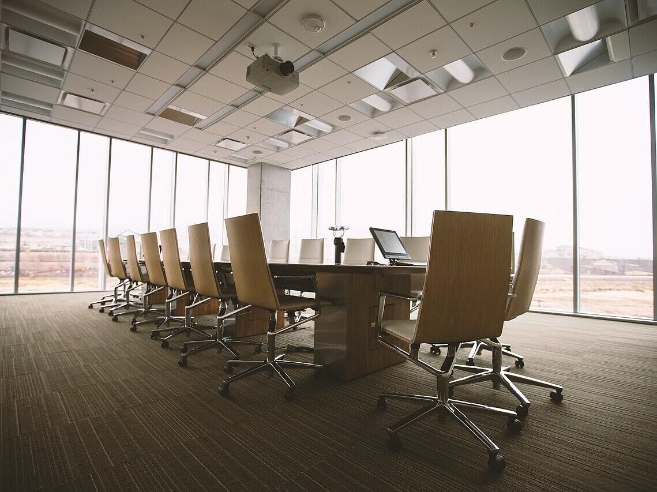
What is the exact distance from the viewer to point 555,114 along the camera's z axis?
5.56 m

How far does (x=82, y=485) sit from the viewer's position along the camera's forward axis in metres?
1.24

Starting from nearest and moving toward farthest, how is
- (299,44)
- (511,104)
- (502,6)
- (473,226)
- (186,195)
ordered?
(473,226), (502,6), (299,44), (511,104), (186,195)

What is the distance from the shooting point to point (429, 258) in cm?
139

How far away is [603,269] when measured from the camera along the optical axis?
16.6 feet

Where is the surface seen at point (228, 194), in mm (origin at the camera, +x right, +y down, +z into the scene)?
(-2844, -1480, 9484)

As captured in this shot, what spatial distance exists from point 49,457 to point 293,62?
4664mm

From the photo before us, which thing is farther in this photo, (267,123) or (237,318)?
(267,123)

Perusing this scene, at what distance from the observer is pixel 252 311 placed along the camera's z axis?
12.1 feet

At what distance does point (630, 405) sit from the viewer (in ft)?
6.56

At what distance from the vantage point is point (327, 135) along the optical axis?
23.0 feet

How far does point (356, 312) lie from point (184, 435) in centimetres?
126

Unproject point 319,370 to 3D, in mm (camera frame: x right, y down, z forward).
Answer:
(-64, 916, 2447)

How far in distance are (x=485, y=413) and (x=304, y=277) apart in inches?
49.5

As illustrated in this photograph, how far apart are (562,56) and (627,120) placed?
174cm

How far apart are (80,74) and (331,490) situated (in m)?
6.12

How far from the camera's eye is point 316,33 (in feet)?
12.8

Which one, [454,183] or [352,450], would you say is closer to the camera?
[352,450]

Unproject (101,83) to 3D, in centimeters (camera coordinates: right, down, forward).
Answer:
(-346, -248, 507)

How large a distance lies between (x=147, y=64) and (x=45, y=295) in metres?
5.31

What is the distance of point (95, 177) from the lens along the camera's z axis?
744 centimetres

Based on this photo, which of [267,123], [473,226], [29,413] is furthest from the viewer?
[267,123]
